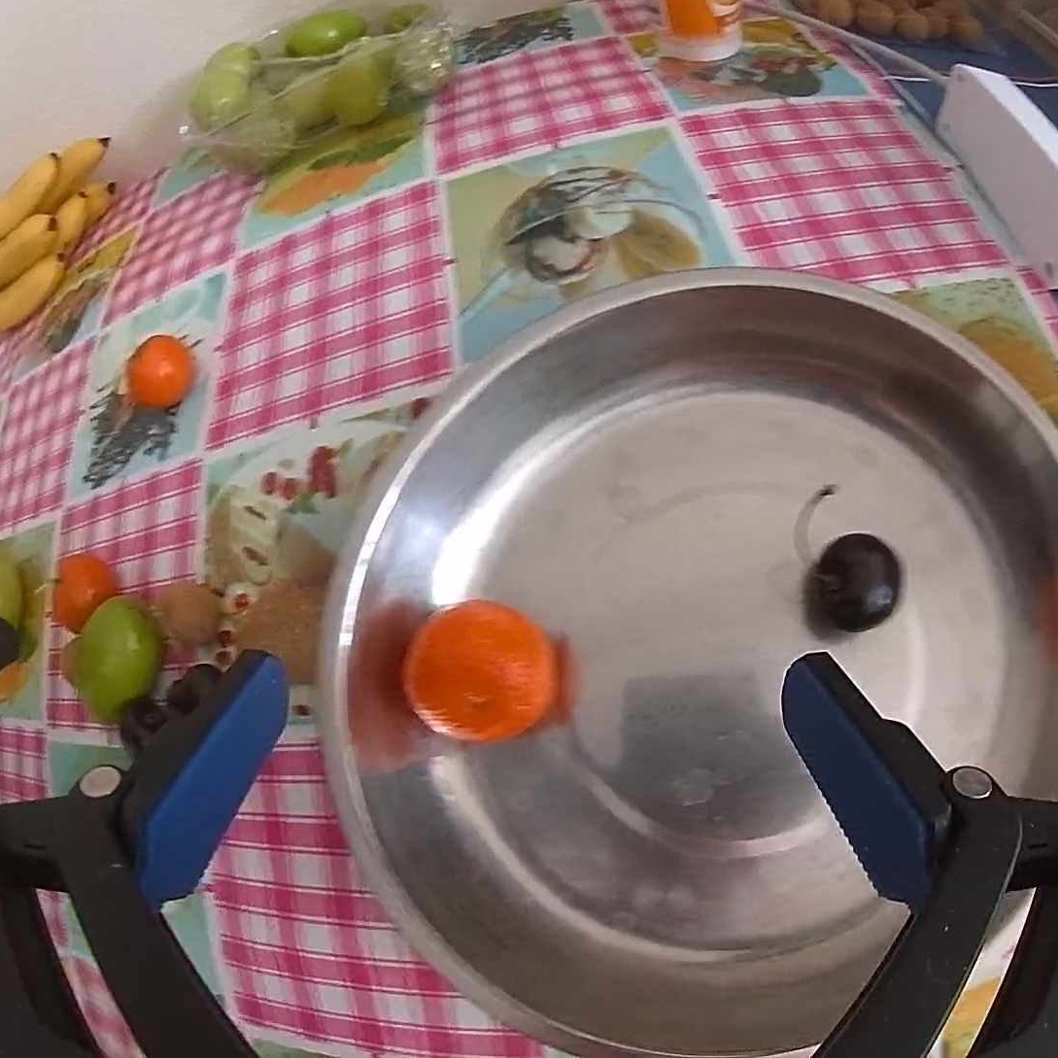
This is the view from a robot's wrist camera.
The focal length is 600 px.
Of the green fruit @ (117,656) and the small orange fruit @ (478,674), the one in front from the camera's view is the small orange fruit.
Between the orange paper cup @ (689,3) and the steel bowl @ (640,875), the distance is 38.7 cm.
The small orange fruit @ (478,674) is roughly 4.1 cm across.
